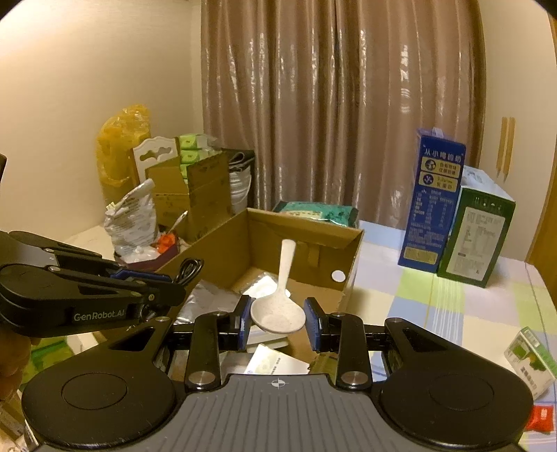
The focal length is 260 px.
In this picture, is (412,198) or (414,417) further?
(412,198)

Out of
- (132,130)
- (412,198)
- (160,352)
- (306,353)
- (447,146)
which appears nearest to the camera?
(160,352)

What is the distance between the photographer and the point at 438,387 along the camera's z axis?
4.7 centimetres

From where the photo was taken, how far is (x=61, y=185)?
1.07 meters

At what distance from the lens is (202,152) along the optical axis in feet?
4.38

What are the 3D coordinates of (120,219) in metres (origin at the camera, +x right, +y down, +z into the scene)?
(-0.676, -0.093, 0.976)

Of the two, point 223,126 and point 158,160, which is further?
point 223,126

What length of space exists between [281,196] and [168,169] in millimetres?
834

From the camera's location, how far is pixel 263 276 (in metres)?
0.43

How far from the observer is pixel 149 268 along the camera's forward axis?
0.95 m

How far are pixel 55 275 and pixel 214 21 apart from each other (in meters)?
2.09

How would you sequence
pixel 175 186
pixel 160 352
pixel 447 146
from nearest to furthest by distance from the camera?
1. pixel 160 352
2. pixel 447 146
3. pixel 175 186

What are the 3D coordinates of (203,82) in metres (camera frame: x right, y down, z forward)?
(-0.547, -1.169, 1.614)

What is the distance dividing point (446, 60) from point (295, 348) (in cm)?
149.3

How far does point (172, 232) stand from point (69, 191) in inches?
30.11

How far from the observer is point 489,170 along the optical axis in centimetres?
87.1

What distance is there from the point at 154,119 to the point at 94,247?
0.95 m

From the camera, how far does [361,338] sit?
0.254 feet

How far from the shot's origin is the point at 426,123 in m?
1.12

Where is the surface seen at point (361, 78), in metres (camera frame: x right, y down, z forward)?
(0.457, -0.881, 1.165)

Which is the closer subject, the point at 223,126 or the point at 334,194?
the point at 334,194

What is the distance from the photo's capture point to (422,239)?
476mm

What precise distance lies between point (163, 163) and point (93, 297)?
1.31 meters
